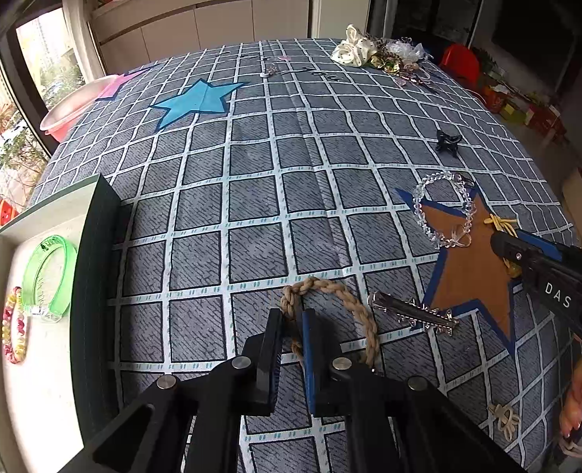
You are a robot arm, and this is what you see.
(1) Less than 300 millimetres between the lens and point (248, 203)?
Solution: yes
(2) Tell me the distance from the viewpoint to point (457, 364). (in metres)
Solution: 0.109 metres
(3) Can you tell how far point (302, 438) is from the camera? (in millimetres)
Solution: 92 millimetres
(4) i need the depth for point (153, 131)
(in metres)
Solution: 0.220 metres
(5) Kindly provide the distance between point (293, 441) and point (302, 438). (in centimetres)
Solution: 0.5 centimetres
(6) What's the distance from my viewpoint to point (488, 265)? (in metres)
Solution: 0.143 metres
